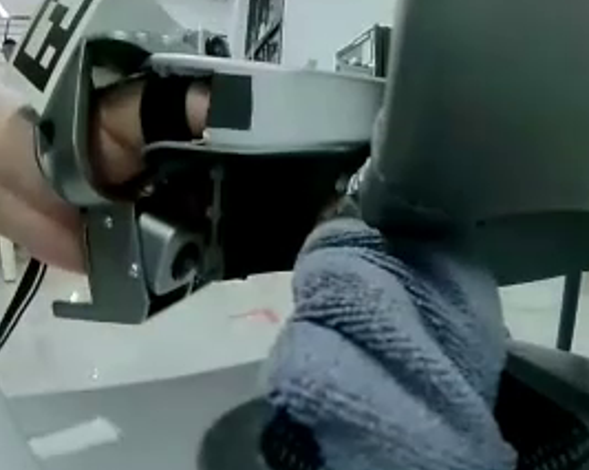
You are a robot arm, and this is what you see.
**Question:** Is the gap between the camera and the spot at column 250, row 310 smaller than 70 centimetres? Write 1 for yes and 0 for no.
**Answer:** 0

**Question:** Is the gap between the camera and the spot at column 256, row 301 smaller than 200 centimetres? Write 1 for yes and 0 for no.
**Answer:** 1

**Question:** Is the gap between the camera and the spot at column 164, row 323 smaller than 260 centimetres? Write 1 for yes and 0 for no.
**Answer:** 1

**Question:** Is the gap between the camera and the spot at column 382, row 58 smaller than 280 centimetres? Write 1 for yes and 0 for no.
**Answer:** 1

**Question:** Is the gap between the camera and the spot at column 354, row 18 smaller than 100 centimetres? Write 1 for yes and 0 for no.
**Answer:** 0

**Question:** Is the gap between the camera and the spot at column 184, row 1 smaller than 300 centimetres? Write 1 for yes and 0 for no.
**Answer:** 0

